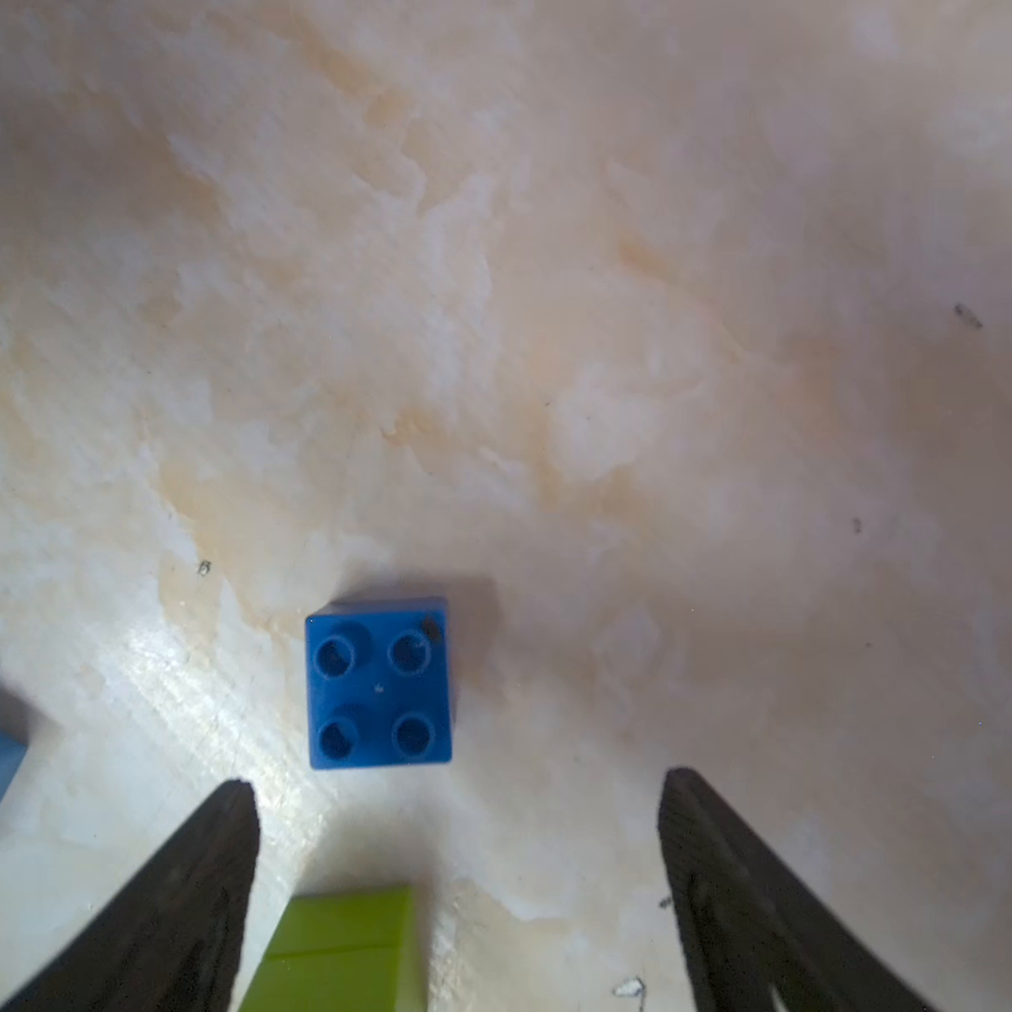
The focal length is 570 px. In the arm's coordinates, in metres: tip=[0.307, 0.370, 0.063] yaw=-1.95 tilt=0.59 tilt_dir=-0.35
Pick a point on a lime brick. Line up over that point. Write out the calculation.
Lime brick: pixel (342, 944)
Going straight down, the gripper lands at: (465, 726)
Gap right in the image ≈ -0.027 m
Gap up in the image ≈ -0.039 m
Image right, in the arm's axes = (cos(yaw), sin(yaw)) = (cos(-1.95), sin(-1.95)) = (-0.370, -0.929)
Image up, in the arm's axes = (-sin(yaw), cos(yaw)) = (0.929, -0.370)
Move = gap right × image right + gap up × image up = -0.027 × (-0.370, -0.929) + (-0.039) × (0.929, -0.370) = (-0.026, 0.040) m
New position = tip + move = (0.307, 0.370) + (-0.026, 0.040) = (0.281, 0.410) m
Distance to move = √((-0.026)² + 0.040²) = 0.048 m
Already lined up (within 0.02 m)? 0.048 ≥ 0.02, so no
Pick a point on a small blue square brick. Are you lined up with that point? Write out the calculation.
Small blue square brick: pixel (379, 685)
Going straight down, the gripper lands at: (465, 726)
Gap right in the image ≈ -0.019 m
Gap up in the image ≈ 0.014 m
Image right, in the arm's axes = (cos(yaw), sin(yaw)) = (cos(-1.95), sin(-1.95)) = (-0.370, -0.929)
Image up, in the arm's axes = (-sin(yaw), cos(yaw)) = (0.929, -0.370)
Move = gap right × image right + gap up × image up = -0.019 × (-0.370, -0.929) + 0.014 × (0.929, -0.370) = (0.020, 0.012) m
New position = tip + move = (0.307, 0.370) + (0.020, 0.012) = (0.327, 0.382) m
Distance to move = √(0.020² + 0.012²) = 0.023 m
Lined up (within 0.02 m)? 0.023 ≥ 0.02, so no
